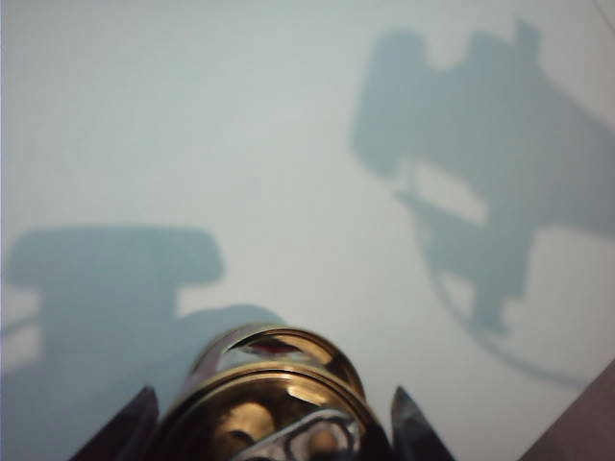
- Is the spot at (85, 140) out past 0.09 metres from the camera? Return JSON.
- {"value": true}
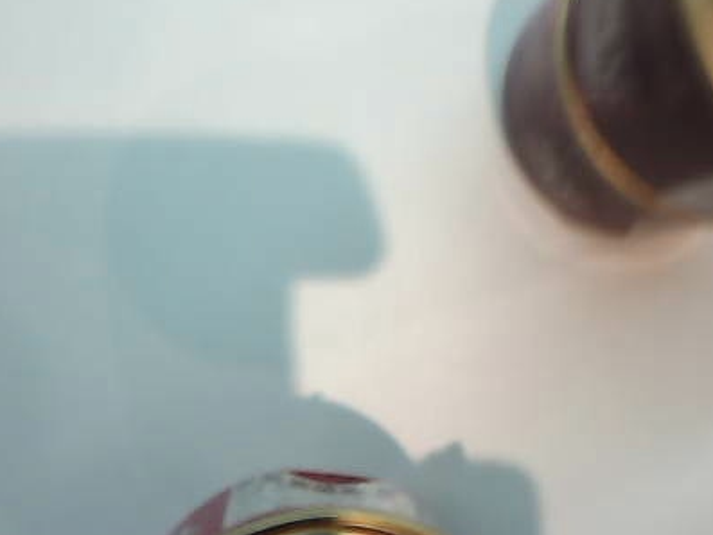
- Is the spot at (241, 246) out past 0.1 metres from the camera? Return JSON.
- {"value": true}
